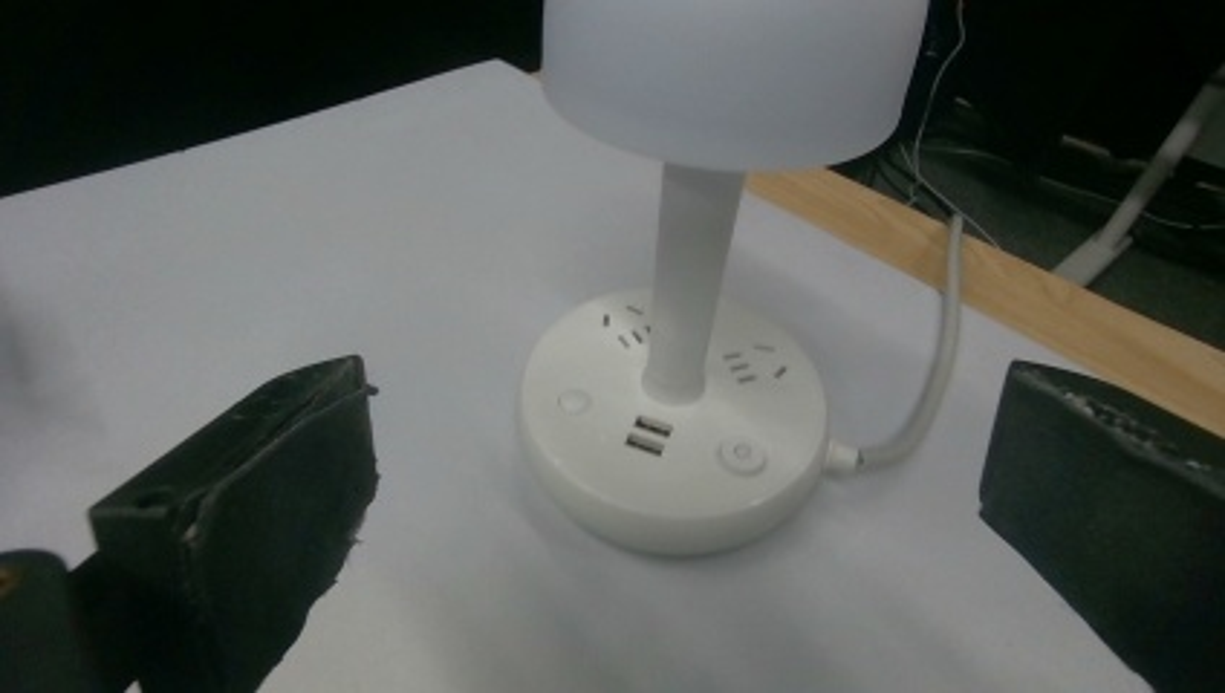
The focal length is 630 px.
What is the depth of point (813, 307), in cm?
31.5
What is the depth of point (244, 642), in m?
0.061
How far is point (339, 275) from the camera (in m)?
0.322
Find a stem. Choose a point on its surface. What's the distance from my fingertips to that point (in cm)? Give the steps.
Where the fingertips would meet: pixel (661, 382), depth ≈ 11.2 cm
Stem: pixel (691, 272), depth ≈ 18.7 cm
Forward = object depth − fingertip depth = 18.7 − 11.2 = 7.5 cm
Right of the fingertips ≈ 1.5 cm
Down from the fingertips ≈ -2.8 cm
Total distance = √(forward² + right² + down²) = √(7.5² + 1.5² + (-2.8)²) = 8.1 cm
